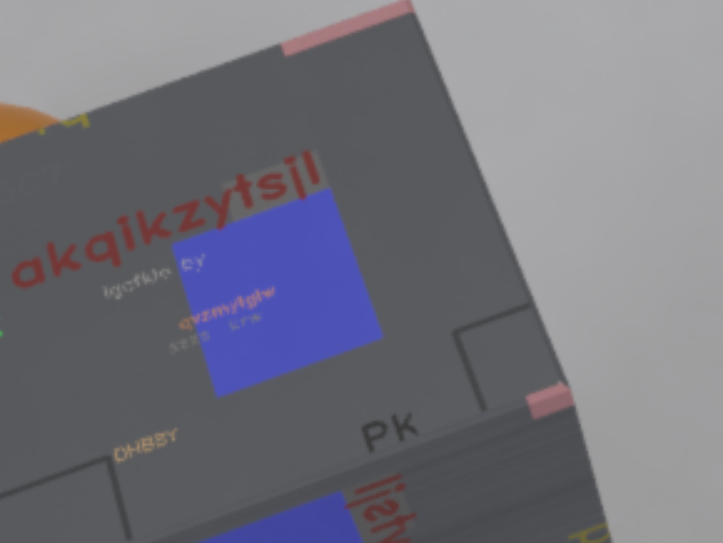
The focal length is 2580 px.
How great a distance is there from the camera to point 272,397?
0.317m

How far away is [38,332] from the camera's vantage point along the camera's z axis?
1.086 feet

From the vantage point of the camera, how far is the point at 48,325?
1.087 ft

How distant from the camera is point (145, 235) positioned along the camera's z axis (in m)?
0.337

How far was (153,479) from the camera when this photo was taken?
1.029 feet

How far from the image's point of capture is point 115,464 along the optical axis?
316 mm

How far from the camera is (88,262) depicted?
33.6 centimetres

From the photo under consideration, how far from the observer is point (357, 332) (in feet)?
1.050

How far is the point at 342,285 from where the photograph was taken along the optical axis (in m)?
0.325
